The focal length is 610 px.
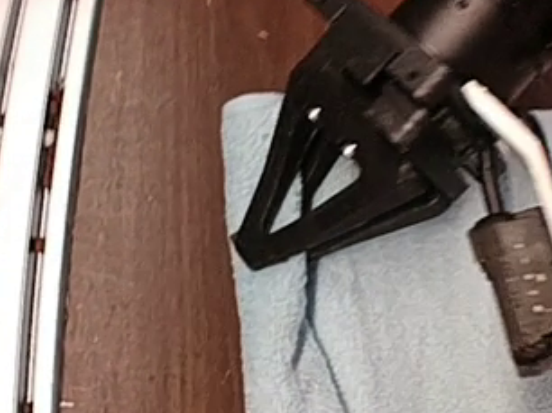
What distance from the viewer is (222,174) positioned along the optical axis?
27.9 cm

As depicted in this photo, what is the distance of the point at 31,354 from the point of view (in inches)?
10.30

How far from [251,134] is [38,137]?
0.339ft

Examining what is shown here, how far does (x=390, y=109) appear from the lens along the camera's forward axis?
18.5cm

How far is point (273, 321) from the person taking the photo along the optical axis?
0.812 feet

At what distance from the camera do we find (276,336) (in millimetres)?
246

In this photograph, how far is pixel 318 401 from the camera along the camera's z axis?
243 mm

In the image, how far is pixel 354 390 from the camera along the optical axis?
0.810 feet

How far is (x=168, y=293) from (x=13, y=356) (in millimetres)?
79

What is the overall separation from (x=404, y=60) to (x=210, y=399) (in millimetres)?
165

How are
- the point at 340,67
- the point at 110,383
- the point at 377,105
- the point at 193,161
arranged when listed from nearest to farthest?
the point at 377,105
the point at 340,67
the point at 110,383
the point at 193,161

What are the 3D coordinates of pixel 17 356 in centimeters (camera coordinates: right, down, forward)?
(-11.7, 6.9, 25.7)

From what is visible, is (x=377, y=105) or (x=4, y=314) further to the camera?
(x=4, y=314)

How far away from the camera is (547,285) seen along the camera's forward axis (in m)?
0.172

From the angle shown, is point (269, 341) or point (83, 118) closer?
point (269, 341)

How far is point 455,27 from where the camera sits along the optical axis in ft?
0.642

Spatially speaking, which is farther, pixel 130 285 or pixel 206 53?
pixel 206 53

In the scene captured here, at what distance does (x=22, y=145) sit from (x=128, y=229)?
0.227ft

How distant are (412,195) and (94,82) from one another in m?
0.167

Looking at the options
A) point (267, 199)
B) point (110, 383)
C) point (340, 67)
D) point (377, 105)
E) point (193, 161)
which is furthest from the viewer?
point (193, 161)

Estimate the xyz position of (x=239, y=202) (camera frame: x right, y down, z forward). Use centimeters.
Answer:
(-1.6, -0.2, 26.9)

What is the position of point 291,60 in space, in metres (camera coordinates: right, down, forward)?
(0.008, -0.071, 0.293)

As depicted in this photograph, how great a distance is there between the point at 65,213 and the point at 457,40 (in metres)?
0.186
